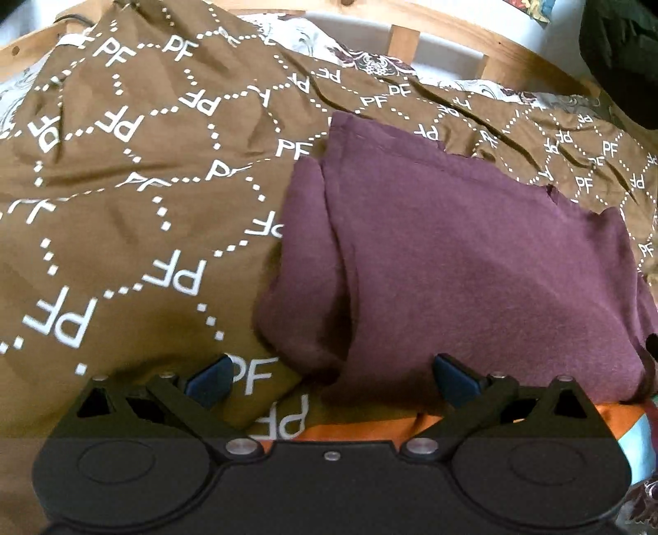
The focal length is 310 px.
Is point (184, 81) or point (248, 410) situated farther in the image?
point (184, 81)

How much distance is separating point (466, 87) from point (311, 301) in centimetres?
51.0

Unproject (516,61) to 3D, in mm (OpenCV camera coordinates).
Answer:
(366, -441, 408)

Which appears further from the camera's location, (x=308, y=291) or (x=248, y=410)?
(x=308, y=291)

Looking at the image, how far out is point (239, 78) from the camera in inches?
9.43

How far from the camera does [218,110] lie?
226mm

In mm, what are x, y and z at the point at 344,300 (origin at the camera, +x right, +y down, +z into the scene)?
(7, 9, 171)

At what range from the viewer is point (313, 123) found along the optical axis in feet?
0.985

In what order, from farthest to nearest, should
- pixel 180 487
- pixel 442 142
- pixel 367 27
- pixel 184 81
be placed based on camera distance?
pixel 367 27, pixel 442 142, pixel 184 81, pixel 180 487

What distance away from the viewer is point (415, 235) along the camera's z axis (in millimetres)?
218

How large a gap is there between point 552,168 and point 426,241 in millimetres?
312

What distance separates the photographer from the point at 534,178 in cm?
32.4

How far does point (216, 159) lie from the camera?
0.225 metres

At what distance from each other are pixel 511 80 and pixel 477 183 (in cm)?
41.3

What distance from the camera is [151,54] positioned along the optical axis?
18.0cm

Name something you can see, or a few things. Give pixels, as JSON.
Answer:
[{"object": "pale wooden bed rail", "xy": [444, 24]}, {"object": "maroon knit garment", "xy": [472, 264]}]

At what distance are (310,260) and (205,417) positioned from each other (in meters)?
0.120

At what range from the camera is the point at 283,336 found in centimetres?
16.1
